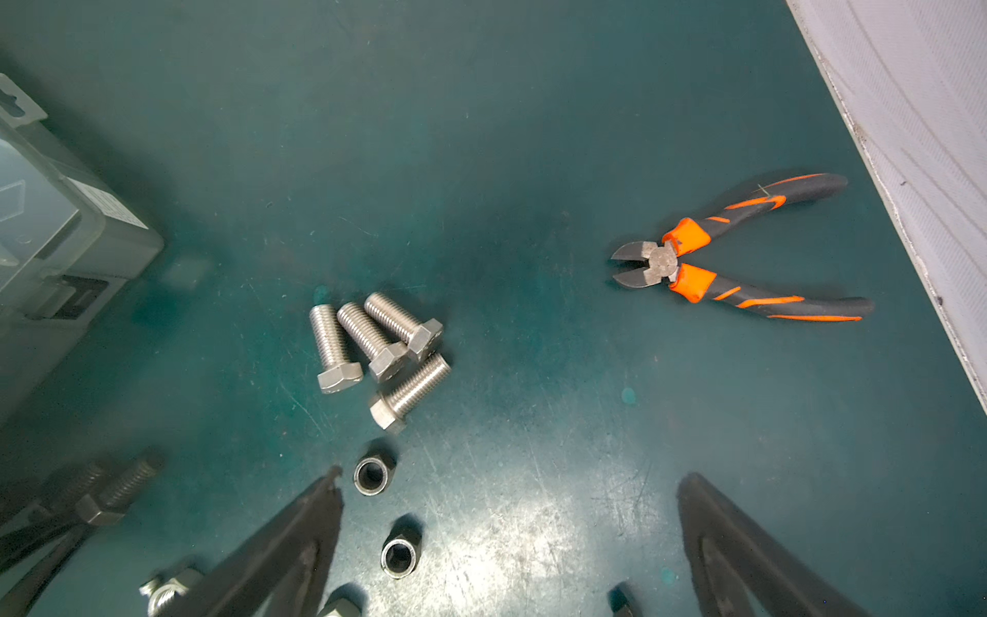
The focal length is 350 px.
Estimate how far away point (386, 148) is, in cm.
24.9
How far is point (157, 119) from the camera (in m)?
0.25
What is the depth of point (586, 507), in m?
0.22
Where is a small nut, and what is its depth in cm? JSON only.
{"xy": [375, 468], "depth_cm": 22.0}
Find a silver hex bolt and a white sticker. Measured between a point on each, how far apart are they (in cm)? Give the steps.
Silver hex bolt: at (423, 335), depth ≈ 21.1 cm
White sticker: at (108, 204), depth ≈ 21.3 cm
Gap across the image ≈ 20.9 cm
Depth gap = 21.3 - 21.1 = 0.2 cm
Distance = √(gap across the image² + depth gap²) = √(20.9² + 0.2²) = 20.9 cm
